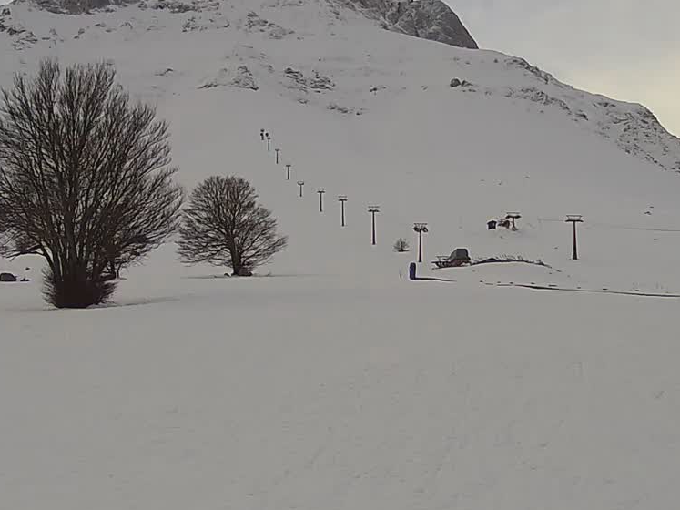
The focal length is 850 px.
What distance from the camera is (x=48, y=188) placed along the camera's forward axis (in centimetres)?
3212

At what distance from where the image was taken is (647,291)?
51778 millimetres

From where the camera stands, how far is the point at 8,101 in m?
34.5

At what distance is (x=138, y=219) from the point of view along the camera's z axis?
3339 cm

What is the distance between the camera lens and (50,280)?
110 feet

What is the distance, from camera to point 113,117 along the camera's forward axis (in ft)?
110

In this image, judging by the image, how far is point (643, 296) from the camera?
44.2 m

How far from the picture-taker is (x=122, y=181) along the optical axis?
3296cm

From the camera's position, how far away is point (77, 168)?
3228 cm
